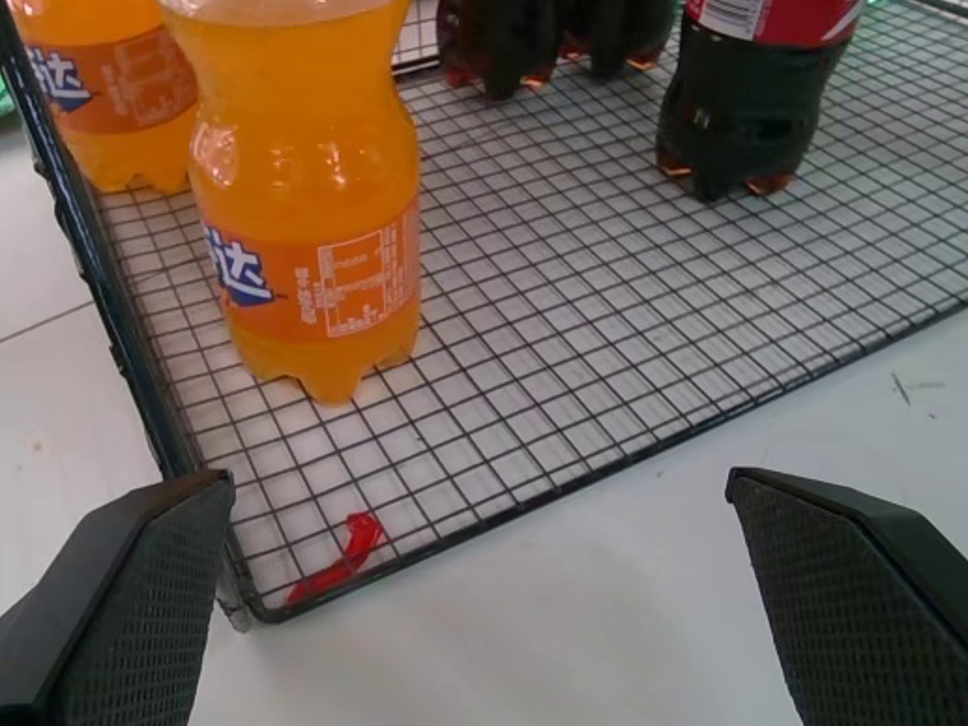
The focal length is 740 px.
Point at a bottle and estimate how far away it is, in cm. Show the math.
Location: (304, 161)
Edges: (195, 189), (417, 179)
Size in pixels = √((417 - 195)² + (189 - 179)²) = 222 px
Physical size ≈ 5.8 cm
Depth = focal length · physical size / size in pixels = 740 · 5.8 / 222 = 19.3 cm
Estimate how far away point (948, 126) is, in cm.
33.7
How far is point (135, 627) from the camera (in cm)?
7.2
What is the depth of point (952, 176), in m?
0.310
